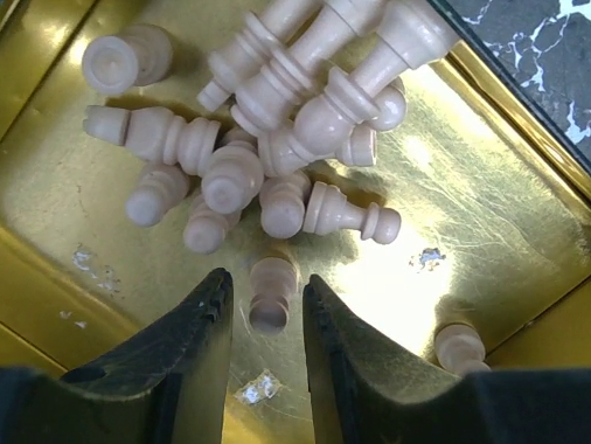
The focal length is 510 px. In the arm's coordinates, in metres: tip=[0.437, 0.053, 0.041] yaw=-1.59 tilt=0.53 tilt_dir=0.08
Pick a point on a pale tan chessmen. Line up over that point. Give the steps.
Pale tan chessmen: pixel (332, 213)
Where the gripper would land: (266, 278)
Offset right in the picture ≈ 0.019 m
Offset up in the picture ≈ 0.020 m
Picture right, in the arm's axes = (cos(yaw), sin(yaw)) = (cos(-1.59), sin(-1.59)) = (-0.019, -1.000)
Picture up, in the arm's axes = (-sin(yaw), cos(yaw)) = (1.000, -0.019)
Move = offset right · picture right + offset up · picture up = 0.019 · (-0.019, -1.000) + 0.020 · (1.000, -0.019) = (0.020, -0.019) m
Target = tip + move = (0.437, 0.053) + (0.020, -0.019) = (0.457, 0.034) m
Distance to move = √(0.020² + (-0.019)²) = 0.028 m
Lined up before the move (within 0.02 m)? 0.028 ≥ 0.02, so no
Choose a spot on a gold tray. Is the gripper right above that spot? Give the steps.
Gold tray: pixel (2, 271)
Where the gripper would land: (266, 278)
Offset right in the picture ≈ -0.093 m
Offset up in the picture ≈ -0.008 m
Picture right, in the arm's axes = (cos(yaw), sin(yaw)) = (cos(-1.59), sin(-1.59)) = (-0.019, -1.000)
Picture up, in the arm's axes = (-sin(yaw), cos(yaw)) = (1.000, -0.019)
Move = offset right · picture right + offset up · picture up = -0.093 · (-0.019, -1.000) + (-0.008) · (1.000, -0.019) = (-0.006, 0.093) m
Target = tip + move = (0.437, 0.053) + (-0.006, 0.093) = (0.431, 0.146) m
Distance to move = √((-0.006)² + 0.093²) = 0.093 m
Lined up (within 0.02 m)? 0.093 ≥ 0.02, so no
